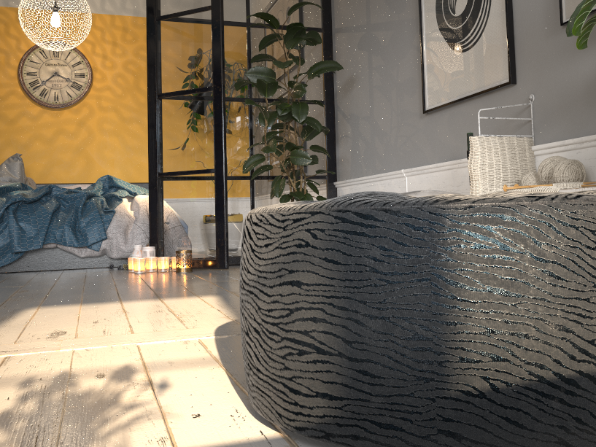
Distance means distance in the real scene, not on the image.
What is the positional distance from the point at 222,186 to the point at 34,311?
1.89 metres

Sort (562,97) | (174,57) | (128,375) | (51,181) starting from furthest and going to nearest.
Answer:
(51,181), (174,57), (562,97), (128,375)

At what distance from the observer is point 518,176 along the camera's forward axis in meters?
2.63

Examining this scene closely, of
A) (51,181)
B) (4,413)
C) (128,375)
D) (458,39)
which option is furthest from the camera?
(51,181)

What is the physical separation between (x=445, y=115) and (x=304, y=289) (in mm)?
2698

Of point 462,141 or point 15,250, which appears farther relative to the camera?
point 15,250

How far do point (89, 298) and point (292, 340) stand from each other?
2202mm

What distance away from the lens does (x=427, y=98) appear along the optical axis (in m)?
3.51

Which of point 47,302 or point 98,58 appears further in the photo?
point 98,58

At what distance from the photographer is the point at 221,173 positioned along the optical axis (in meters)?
4.26

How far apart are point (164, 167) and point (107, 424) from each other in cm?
357

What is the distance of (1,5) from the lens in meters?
6.70

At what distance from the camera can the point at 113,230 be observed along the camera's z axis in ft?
15.8

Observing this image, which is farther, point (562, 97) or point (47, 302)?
point (47, 302)

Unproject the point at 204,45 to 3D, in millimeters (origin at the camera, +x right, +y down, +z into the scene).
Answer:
(-633, -1207, 4330)

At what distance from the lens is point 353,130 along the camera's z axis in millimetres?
4606

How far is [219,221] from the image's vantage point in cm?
428

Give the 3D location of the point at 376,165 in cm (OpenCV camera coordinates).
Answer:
(52, -39, 425)

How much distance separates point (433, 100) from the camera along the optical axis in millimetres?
3444

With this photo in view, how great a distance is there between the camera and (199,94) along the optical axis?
435 cm

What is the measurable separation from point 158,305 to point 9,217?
2.56m

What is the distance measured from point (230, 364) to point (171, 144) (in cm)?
322

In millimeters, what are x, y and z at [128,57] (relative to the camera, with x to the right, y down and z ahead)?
(-1871, -1825, 7076)
